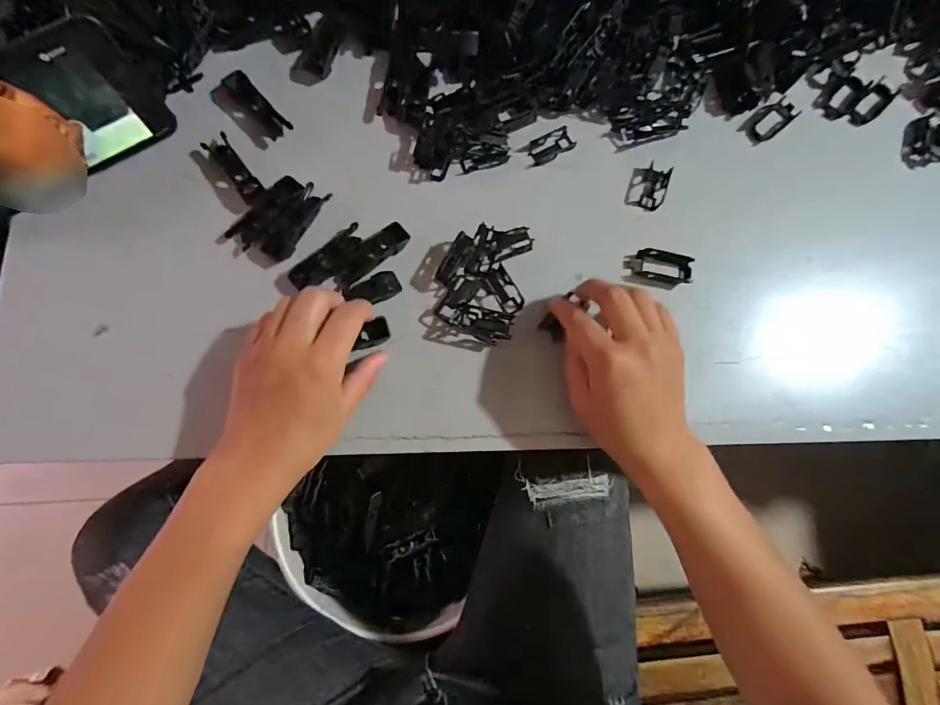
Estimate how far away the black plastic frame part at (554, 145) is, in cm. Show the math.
Edge pixels: (529, 156), (569, 136)
True size ≈ 3.9 cm
Size in the image = sqrt((569 - 529)^2 + (156 - 136)^2) = 45 px
Focal length ≈ 430 px
Distance from the camera = focal length * true size / size in the image = 430 * 3.9 / 45 = 37.3 cm
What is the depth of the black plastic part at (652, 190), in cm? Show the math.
Edge pixels: (652, 162), (638, 208)
True size ≈ 4.1 cm
Size in the image = sqrt((652 - 638)^2 + (208 - 162)^2) = 48 px
Distance from the camera = focal length * true size / size in the image = 430 * 4.1 / 48 = 36.7 cm
